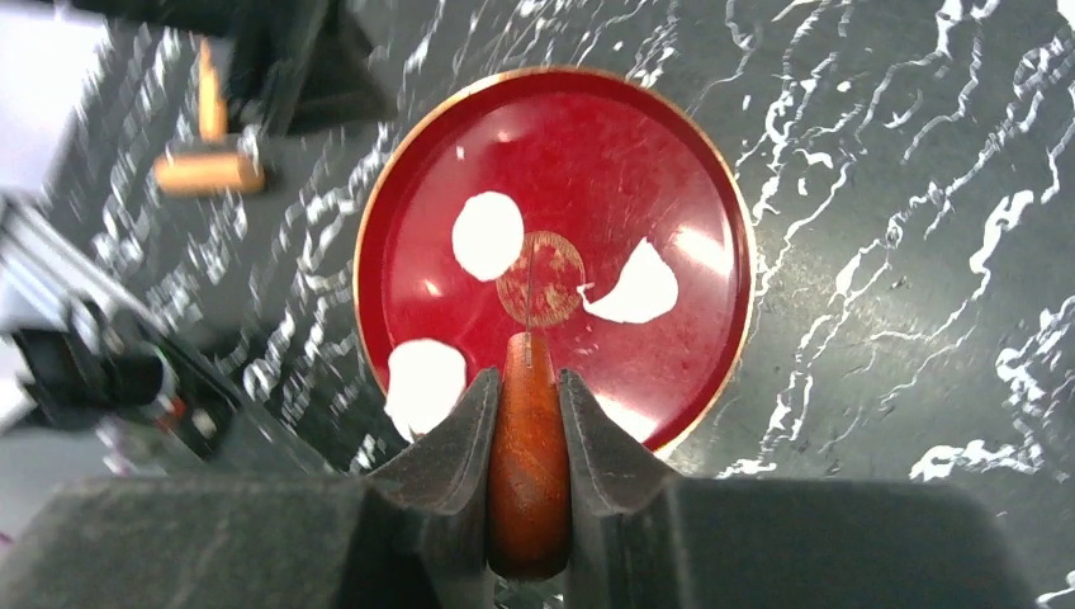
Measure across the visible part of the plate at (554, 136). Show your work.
Real size ≈ 29.6 cm
Edges: (368, 203), (751, 289)
Size in the image = √((751 - 368)² + (289 - 203)²) = 393 px
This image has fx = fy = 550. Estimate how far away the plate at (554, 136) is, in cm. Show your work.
Depth = focal length · real size / size in the image = 550 · 29.6 / 393 = 41.4 cm
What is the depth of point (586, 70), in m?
0.387
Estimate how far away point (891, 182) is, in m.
0.342
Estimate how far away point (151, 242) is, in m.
0.562
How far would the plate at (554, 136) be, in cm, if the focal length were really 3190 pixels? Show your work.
Depth = focal length · real size / size in the image = 3190 · 29.6 / 393 = 240.3 cm
